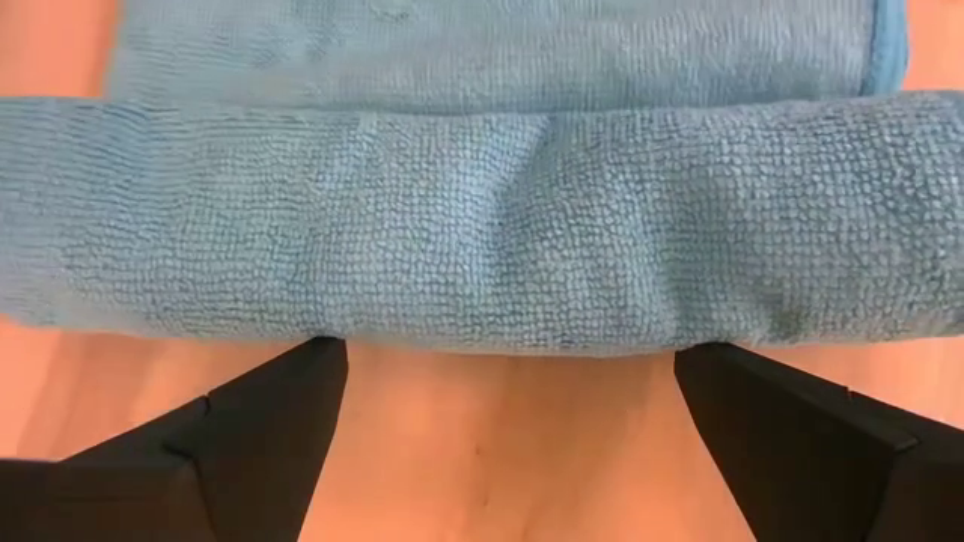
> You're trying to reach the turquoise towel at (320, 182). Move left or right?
Left
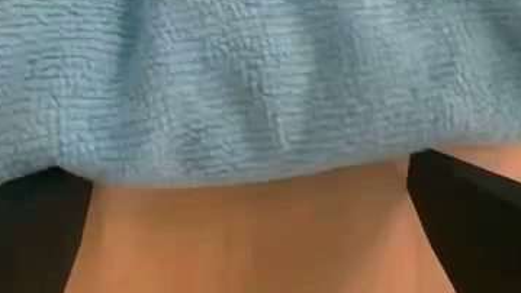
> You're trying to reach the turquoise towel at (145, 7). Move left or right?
Left
